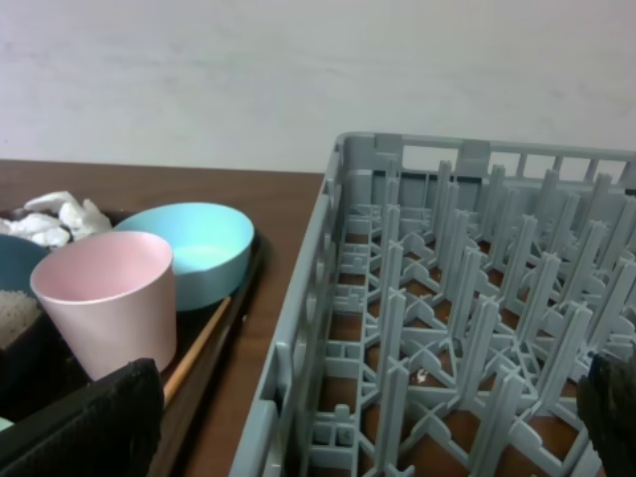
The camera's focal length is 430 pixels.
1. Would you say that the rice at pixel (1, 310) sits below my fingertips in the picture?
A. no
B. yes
A
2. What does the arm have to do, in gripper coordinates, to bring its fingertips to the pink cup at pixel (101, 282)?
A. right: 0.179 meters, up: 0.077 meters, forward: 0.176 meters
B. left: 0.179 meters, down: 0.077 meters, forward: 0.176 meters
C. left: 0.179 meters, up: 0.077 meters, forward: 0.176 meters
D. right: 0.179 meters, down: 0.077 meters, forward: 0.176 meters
B
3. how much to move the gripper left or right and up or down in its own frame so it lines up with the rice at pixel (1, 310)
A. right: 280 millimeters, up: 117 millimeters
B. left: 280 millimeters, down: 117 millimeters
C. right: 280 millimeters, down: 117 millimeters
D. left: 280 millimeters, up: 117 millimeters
B
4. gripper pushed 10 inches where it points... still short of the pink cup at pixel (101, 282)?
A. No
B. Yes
A
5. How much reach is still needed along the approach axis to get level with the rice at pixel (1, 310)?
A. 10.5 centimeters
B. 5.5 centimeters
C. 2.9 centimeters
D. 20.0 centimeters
D
